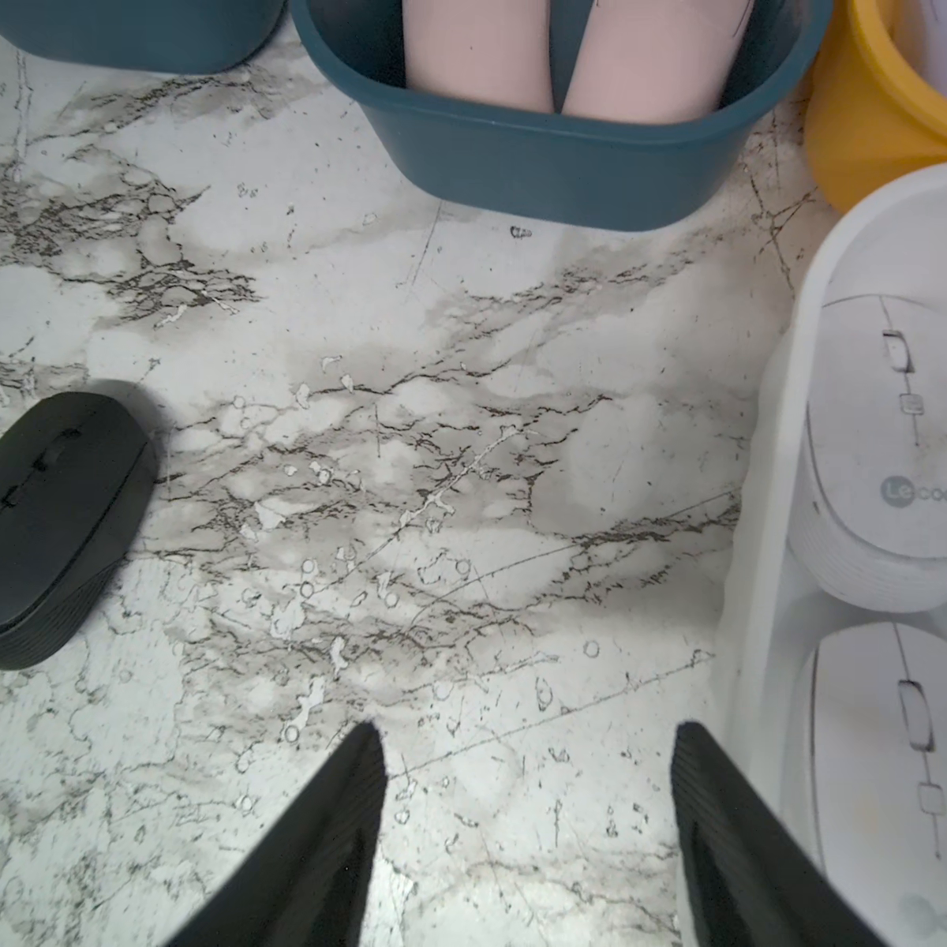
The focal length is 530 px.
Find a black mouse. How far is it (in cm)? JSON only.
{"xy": [32, 534], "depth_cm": 18.5}
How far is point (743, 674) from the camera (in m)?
0.121
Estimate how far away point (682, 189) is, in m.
0.178
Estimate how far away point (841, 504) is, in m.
0.160
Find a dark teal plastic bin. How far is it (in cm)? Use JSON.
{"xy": [196, 37], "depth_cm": 22.1}
